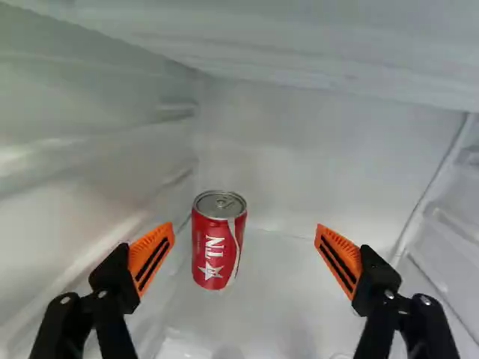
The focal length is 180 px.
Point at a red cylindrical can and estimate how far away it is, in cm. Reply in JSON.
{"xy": [218, 247], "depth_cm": 17.5}
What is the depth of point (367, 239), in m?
0.310
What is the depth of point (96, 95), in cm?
11.7
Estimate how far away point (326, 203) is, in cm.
29.7
